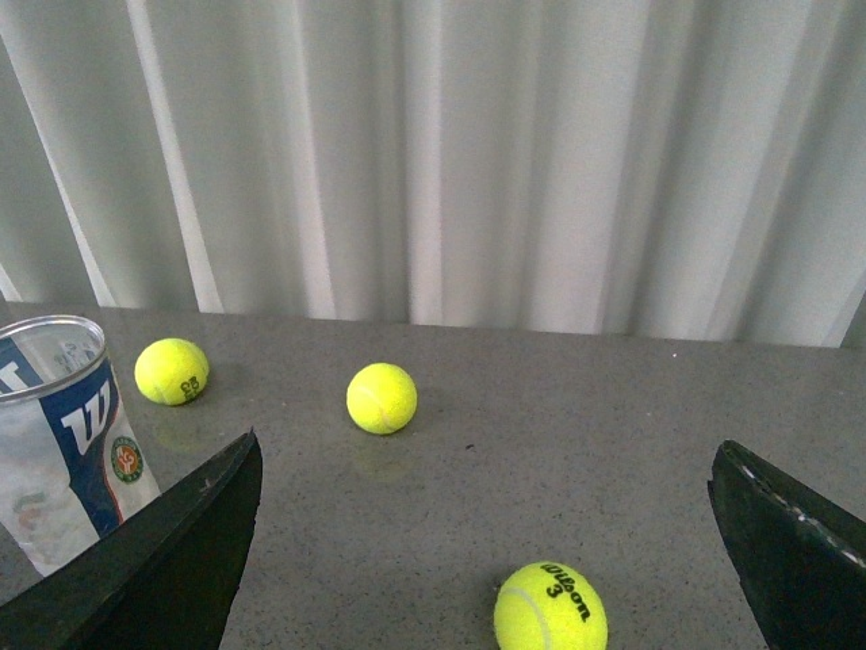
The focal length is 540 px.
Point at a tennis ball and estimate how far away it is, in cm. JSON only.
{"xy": [548, 608], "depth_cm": 30.9}
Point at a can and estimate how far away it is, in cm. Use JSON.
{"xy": [76, 477], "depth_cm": 27.6}
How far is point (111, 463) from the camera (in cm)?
29.8
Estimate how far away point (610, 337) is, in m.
0.712
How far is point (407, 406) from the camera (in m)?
0.518
